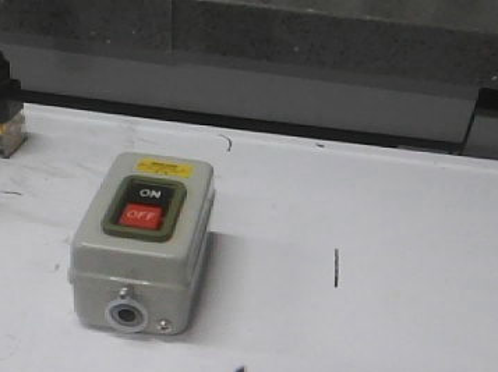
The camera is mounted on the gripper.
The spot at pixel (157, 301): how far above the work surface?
It's 2.4 centimeters up.
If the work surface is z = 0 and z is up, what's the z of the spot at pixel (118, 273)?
It's 3.8 centimeters up.
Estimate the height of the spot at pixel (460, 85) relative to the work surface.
It's 5.3 centimeters up.
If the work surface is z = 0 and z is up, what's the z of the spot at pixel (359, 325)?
It's 0.0 centimeters up.
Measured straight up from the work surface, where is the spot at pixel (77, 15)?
Its height is 7.5 centimeters.
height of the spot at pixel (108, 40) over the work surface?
Its height is 6.0 centimeters.
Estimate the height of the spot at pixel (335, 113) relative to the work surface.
It's 1.8 centimeters up.
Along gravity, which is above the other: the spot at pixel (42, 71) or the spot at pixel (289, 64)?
The spot at pixel (289, 64) is higher.
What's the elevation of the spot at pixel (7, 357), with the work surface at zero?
Its height is 0.0 centimeters.
